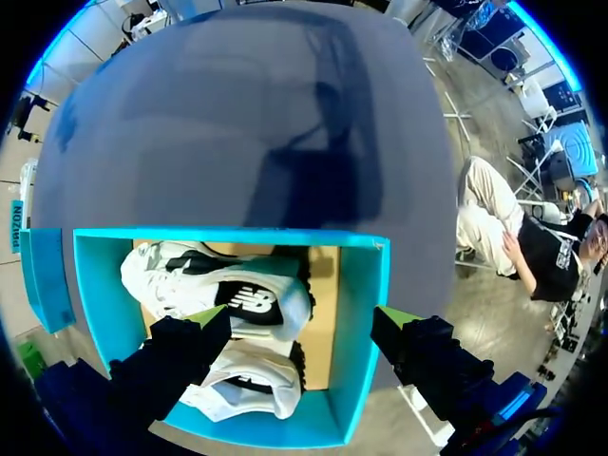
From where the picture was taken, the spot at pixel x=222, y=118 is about twenty-seven centimetres away.
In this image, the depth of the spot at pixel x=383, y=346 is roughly eight centimetres.
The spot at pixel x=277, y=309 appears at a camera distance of twenty-three centimetres.
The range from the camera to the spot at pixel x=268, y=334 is eighteen centimetres.
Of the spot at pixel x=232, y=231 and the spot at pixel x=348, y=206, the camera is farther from the spot at pixel x=348, y=206.
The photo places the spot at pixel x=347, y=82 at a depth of twenty-eight centimetres.
